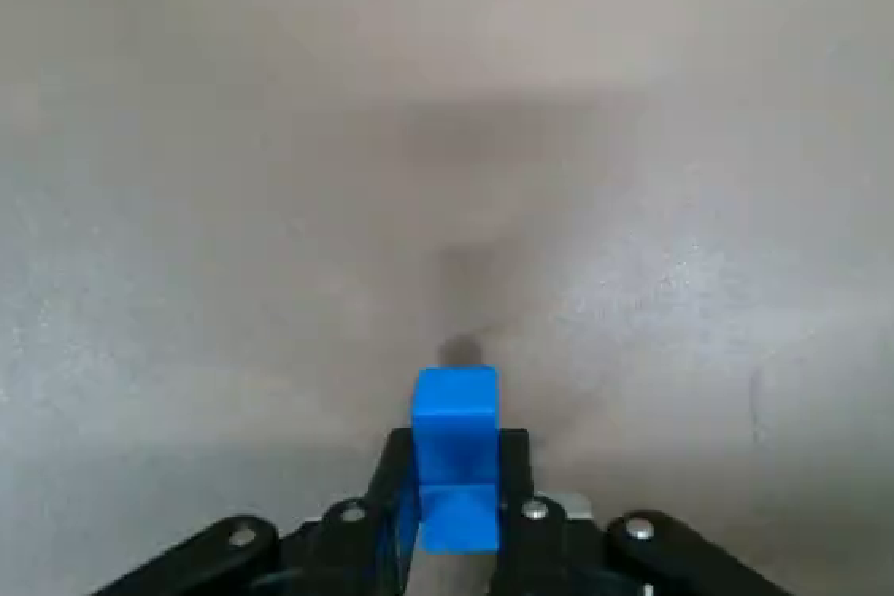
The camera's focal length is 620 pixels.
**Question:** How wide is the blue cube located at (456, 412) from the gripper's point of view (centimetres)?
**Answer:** 1.8 centimetres

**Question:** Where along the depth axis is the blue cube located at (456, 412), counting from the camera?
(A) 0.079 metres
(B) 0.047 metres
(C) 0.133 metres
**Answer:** C

